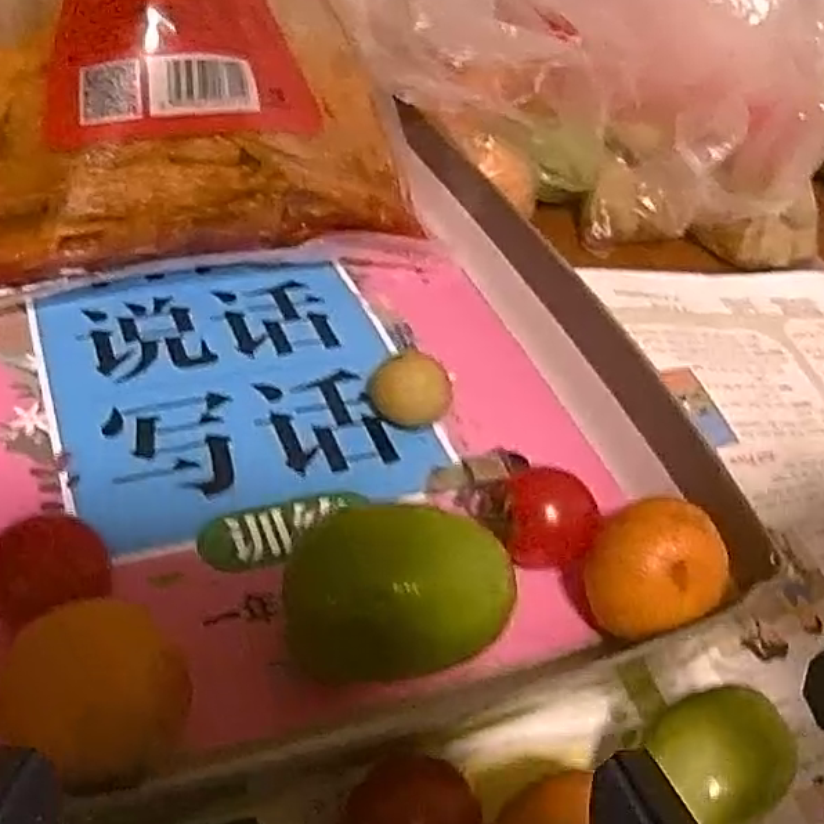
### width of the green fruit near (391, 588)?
5.1 cm

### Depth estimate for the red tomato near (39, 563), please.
18.3 cm

